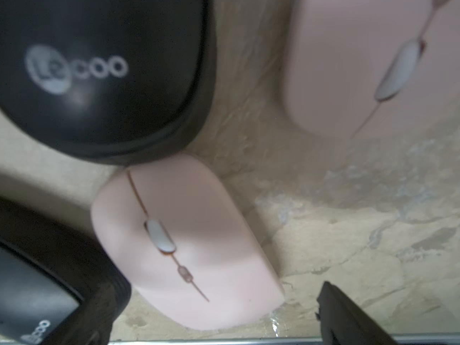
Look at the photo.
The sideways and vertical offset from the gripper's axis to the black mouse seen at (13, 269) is 0.078 metres left and 0.016 metres up.
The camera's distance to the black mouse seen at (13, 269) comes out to 0.091 metres.
